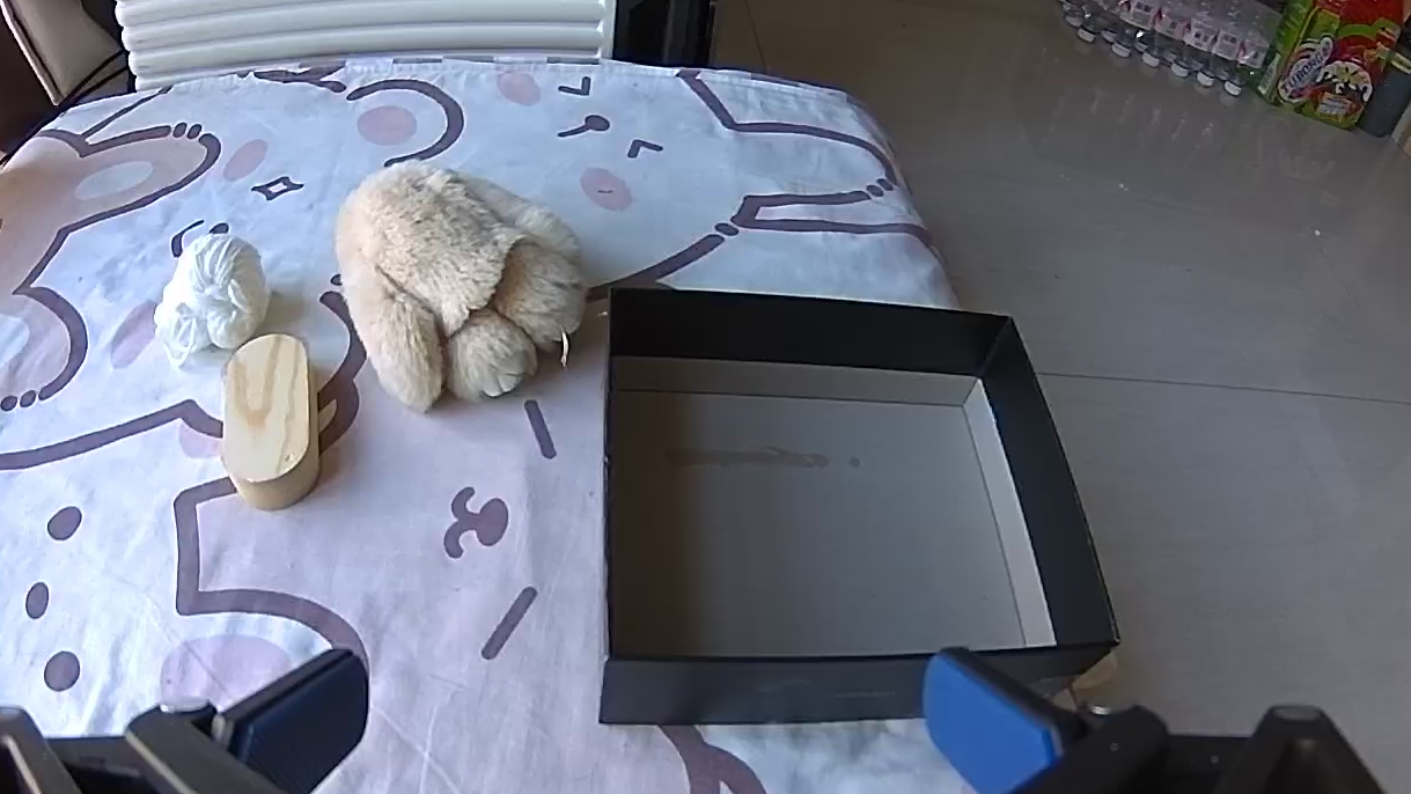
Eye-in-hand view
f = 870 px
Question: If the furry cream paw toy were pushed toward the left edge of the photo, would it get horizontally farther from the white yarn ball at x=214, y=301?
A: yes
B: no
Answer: B

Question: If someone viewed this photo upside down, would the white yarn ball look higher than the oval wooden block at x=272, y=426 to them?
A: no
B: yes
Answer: A

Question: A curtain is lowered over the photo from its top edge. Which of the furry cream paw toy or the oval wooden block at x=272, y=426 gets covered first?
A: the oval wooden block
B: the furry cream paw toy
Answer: B

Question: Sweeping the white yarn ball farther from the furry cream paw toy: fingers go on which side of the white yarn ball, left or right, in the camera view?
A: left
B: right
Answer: B

